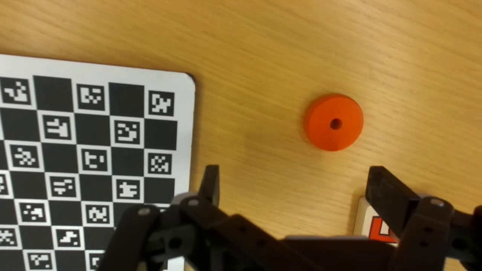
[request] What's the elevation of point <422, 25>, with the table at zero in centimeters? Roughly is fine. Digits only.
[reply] 0
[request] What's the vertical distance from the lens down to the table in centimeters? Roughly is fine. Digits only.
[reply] 17
